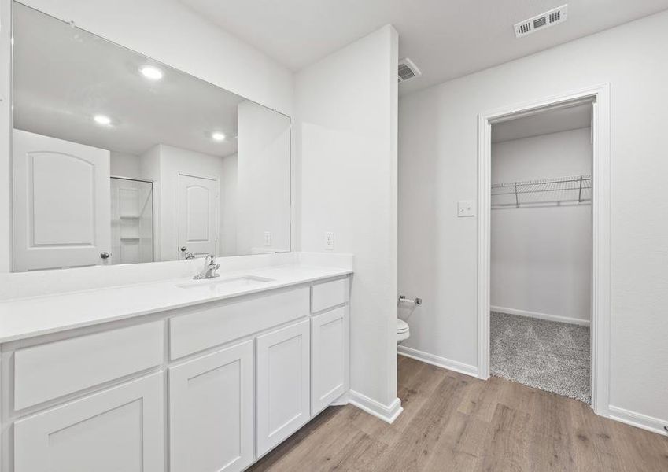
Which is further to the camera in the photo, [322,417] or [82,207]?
[322,417]

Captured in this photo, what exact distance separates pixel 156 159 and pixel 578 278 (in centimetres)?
443

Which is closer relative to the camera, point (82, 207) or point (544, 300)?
point (82, 207)

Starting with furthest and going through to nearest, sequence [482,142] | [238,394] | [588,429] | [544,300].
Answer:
[544,300] → [482,142] → [588,429] → [238,394]

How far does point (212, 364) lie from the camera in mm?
1160

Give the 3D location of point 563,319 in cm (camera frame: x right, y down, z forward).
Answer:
(284, 104, 350)

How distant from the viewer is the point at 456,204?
7.61 ft

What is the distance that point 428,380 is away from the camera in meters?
2.18

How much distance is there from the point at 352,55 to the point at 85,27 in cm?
143

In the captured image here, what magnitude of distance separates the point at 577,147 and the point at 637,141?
2177mm

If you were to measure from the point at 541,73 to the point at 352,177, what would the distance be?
1.51 meters

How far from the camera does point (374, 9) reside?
163 centimetres

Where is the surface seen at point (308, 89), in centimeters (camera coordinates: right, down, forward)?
(-19, -113, 218)

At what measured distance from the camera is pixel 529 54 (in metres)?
2.01

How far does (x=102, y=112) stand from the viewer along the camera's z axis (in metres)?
1.36

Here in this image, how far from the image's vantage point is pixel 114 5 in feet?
4.45

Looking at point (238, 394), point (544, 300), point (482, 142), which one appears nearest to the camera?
point (238, 394)

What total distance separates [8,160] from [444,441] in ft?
7.90

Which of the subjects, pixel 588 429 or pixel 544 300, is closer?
pixel 588 429

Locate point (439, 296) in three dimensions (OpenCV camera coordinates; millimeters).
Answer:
(899, 513, 2416)

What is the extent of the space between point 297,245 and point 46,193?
1425 millimetres

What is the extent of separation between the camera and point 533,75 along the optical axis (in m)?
2.01

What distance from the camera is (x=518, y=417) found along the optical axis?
1741 millimetres
